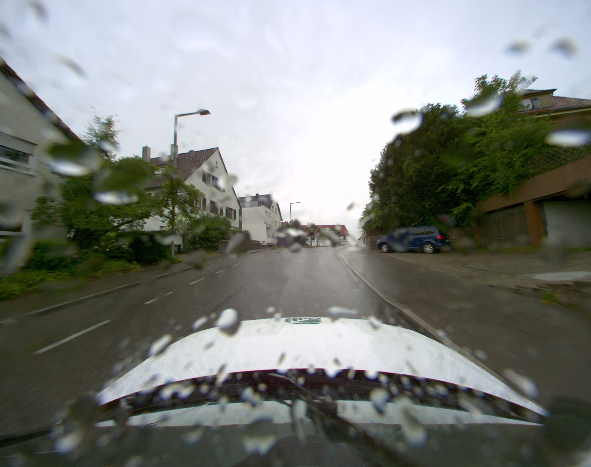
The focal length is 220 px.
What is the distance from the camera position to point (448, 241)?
12.5 metres

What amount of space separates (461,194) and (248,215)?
2987 cm

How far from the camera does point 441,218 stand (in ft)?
45.0

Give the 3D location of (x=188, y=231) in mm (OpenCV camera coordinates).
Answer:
(-8532, -135, 17886)

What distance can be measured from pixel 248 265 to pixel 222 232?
8.65 metres

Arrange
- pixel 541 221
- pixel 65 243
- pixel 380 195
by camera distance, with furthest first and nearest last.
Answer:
1. pixel 380 195
2. pixel 541 221
3. pixel 65 243

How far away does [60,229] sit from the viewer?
9553 mm

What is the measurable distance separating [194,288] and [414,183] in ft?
45.5

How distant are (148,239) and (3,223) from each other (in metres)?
4.32

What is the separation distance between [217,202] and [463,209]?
2198cm

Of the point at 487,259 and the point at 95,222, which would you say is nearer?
the point at 95,222

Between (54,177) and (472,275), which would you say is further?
(54,177)

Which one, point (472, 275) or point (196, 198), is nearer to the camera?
point (472, 275)

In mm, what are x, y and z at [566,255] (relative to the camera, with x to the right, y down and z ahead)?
(8696, 685, 6975)

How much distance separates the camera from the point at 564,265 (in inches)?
233

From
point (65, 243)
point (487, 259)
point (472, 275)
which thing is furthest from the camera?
point (487, 259)

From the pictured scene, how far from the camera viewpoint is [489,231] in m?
12.3

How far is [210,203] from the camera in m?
23.2

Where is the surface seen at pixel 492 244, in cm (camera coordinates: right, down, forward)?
(1081, 60, 1201)

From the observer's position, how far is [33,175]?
8812 millimetres

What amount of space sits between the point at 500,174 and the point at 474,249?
449 cm

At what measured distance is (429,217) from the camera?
14451 mm

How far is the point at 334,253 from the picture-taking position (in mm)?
16392
